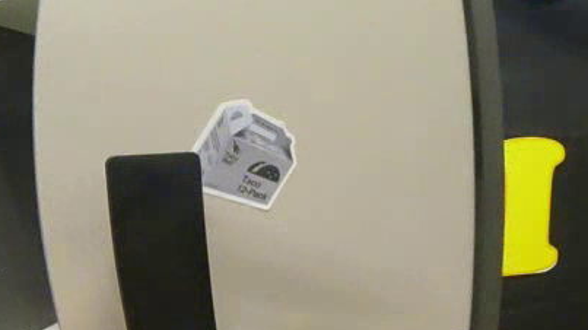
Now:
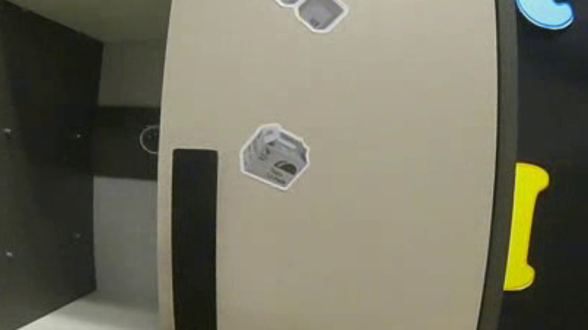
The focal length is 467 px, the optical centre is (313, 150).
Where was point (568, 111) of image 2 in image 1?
[578, 79]
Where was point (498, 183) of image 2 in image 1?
[480, 159]
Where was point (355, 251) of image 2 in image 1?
[317, 256]
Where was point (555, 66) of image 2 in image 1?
[559, 32]
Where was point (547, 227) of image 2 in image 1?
[568, 203]
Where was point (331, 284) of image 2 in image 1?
[295, 293]
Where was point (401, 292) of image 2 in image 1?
[378, 299]
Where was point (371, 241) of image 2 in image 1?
[335, 243]
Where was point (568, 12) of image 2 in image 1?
out of view
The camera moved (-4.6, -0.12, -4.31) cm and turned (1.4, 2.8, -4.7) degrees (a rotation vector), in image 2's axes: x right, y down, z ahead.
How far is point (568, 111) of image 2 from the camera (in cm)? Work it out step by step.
Same point in image 1: (578, 79)
Lens distortion: too large to triangulate
Depth ≈ 102.0 cm
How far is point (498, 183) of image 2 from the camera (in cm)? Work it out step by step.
Same point in image 1: (480, 159)
Lens distortion: too large to triangulate
Depth ≈ 32.8 cm
